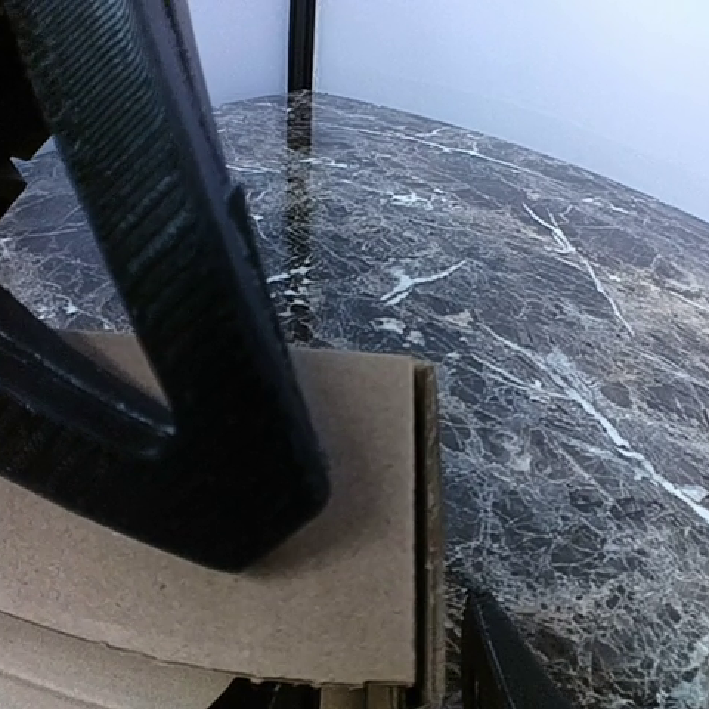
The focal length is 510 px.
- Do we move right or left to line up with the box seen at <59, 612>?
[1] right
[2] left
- 2
